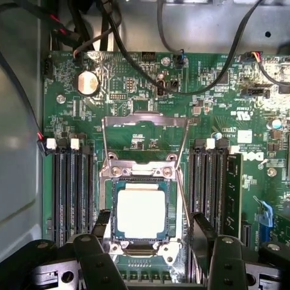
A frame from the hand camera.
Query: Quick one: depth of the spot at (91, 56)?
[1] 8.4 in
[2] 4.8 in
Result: 1
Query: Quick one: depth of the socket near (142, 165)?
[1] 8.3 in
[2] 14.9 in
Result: 1
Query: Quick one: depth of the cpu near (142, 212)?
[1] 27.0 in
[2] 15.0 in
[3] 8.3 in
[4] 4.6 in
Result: 3
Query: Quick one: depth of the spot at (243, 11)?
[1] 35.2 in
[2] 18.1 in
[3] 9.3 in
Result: 3
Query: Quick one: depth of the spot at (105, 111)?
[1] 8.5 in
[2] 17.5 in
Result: 1
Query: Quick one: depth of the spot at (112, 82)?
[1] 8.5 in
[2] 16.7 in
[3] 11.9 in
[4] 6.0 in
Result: 1
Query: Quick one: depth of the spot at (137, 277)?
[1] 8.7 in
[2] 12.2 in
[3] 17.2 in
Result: 1
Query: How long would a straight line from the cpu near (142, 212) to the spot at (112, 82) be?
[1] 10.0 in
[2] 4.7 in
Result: 2
